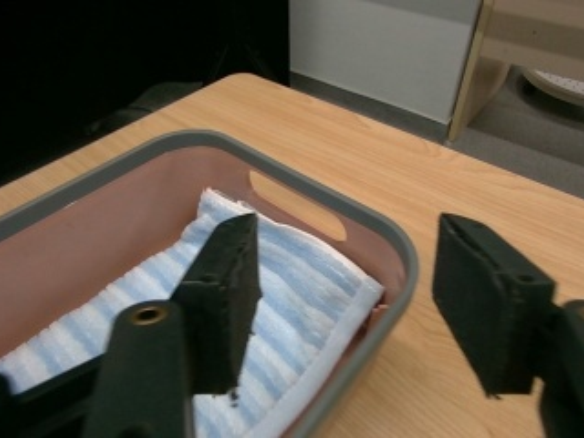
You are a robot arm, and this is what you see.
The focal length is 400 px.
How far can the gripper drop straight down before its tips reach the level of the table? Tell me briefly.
The fingertips are 15.1 centimeters off the table.
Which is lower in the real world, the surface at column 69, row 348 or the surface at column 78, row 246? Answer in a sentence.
The one that's lower is the surface at column 69, row 348.
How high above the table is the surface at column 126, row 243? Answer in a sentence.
Relative to the table, the height of the surface at column 126, row 243 is 3.0 centimeters.
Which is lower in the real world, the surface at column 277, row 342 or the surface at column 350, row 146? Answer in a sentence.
Of the surface at column 277, row 342 and the surface at column 350, row 146, the surface at column 350, row 146 is lower.
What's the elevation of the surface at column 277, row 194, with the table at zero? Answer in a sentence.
Measured up from the table, the surface at column 277, row 194 is at 4.9 centimeters.
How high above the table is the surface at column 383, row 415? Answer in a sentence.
Relative to the table, the height of the surface at column 383, row 415 is 0.0 centimeters.
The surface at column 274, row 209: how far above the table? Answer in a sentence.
Relative to the table, the height of the surface at column 274, row 209 is 5.2 centimeters.
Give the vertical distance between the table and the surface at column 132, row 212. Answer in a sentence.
Relative to the table, the height of the surface at column 132, row 212 is 5.0 centimeters.
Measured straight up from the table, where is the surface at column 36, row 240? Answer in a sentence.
Relative to the table, the height of the surface at column 36, row 240 is 6.9 centimeters.
